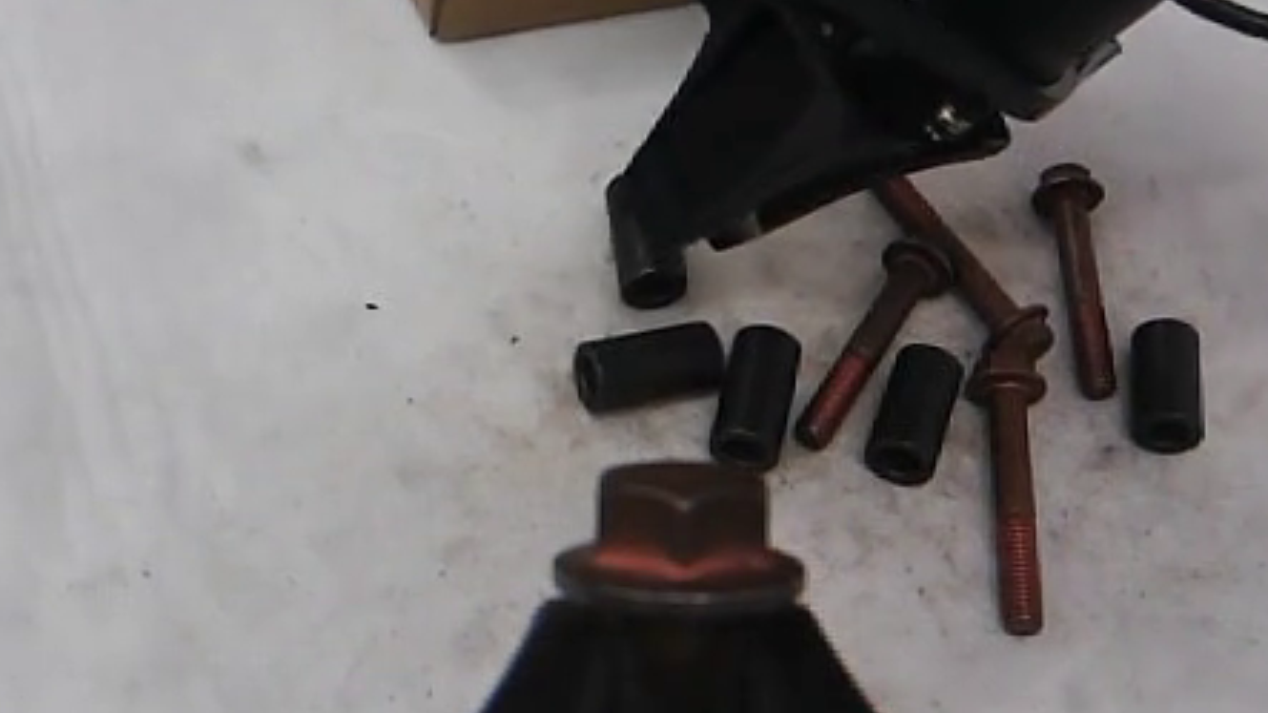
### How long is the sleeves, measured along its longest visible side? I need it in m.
0.04

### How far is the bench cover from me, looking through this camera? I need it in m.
0.31

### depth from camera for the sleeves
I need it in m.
0.34

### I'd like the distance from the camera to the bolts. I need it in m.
0.35

